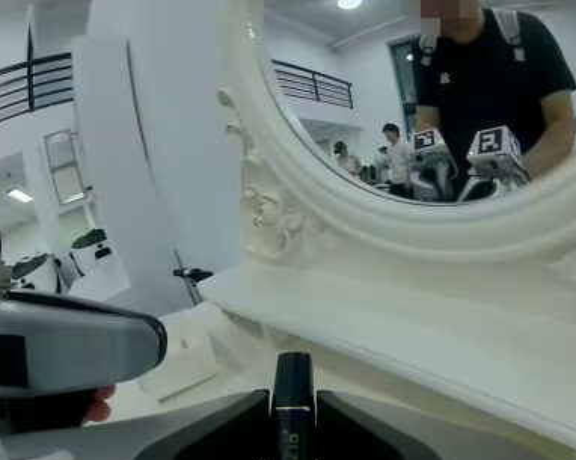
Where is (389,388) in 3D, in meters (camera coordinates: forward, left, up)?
(0.202, -0.116, -0.173)

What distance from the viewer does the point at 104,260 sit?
1923 millimetres

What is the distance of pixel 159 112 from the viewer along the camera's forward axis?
2.398ft

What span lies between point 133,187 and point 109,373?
3.440 ft

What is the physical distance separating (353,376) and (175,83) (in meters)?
0.808

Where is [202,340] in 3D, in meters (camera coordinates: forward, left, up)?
(0.276, 0.118, -0.145)

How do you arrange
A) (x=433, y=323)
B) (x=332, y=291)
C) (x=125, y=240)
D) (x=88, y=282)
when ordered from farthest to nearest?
(x=88, y=282) > (x=125, y=240) > (x=332, y=291) > (x=433, y=323)

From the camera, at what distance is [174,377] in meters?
0.240

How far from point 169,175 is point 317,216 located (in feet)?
2.257

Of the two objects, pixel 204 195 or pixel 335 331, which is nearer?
pixel 335 331

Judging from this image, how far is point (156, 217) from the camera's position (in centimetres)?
95.2

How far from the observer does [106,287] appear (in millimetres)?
953

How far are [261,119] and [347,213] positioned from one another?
18.3 centimetres

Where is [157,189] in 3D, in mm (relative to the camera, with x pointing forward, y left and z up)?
(935, 557, 192)

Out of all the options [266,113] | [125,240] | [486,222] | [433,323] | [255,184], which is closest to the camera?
[486,222]

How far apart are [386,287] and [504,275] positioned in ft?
0.429

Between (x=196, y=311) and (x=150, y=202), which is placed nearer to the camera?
(x=196, y=311)

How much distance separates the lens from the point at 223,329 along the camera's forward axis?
0.389 meters

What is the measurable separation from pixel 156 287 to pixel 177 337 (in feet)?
2.304

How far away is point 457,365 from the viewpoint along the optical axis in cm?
12.2

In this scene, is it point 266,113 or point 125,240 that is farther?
point 125,240

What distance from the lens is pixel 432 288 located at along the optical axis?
21.7 cm

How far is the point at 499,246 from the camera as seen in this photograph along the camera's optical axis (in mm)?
151
